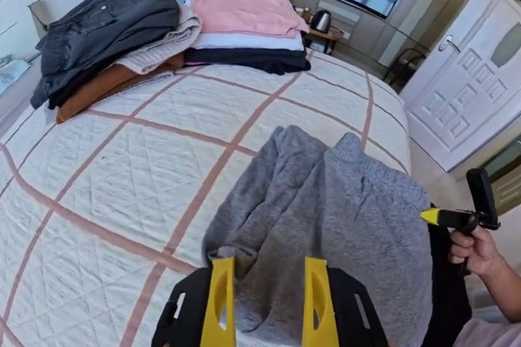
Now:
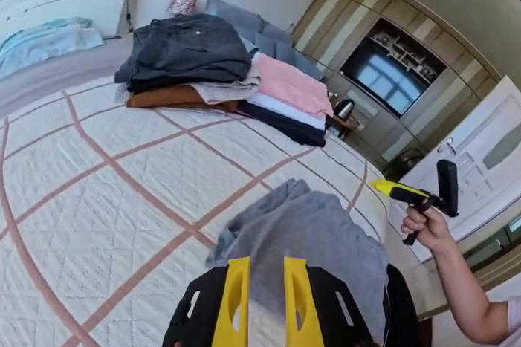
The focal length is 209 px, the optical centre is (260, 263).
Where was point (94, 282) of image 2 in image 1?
out of view
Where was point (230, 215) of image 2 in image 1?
[207, 217]
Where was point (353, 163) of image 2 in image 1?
[351, 80]
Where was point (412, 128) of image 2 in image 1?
[402, 28]
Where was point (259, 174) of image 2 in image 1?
[234, 136]
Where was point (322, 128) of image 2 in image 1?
[300, 48]
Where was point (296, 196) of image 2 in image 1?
[288, 158]
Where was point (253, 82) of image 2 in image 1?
[191, 25]
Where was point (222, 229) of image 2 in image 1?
[203, 245]
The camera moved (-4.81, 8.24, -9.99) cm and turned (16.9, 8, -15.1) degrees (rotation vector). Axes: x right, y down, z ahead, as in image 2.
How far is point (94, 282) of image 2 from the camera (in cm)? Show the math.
Match in image 1: out of view, so can't triangulate
Depth ≈ 22.5 cm
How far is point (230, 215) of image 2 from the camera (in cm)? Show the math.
Match in image 1: (207, 217)
Lens distortion: small
With the camera's turn undone = (207, 217) rotated by (-16.9, -8, 15.1) degrees = (183, 262)
Parallax in x = 183 − 230 = -47 px
Pixels from centre = 183 − 260 = -77 px
Depth = (focal length × move right − pixels from centre × move ahead) ÷ parallax = (209 × (-4.81) − (-77) × (-9.99)) ÷ (-47) = (-1005.29 − 769.23) ÷ (-47) = -1774.52 ÷ (-47) = 37.8 cm
